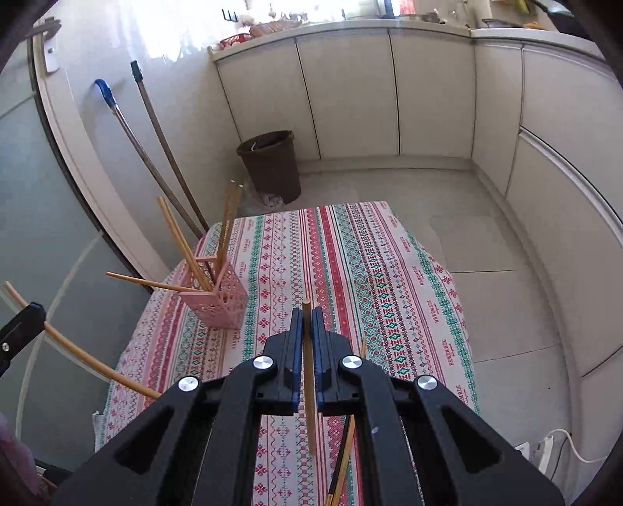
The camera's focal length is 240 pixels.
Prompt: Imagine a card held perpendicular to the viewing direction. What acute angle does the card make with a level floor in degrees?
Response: 45

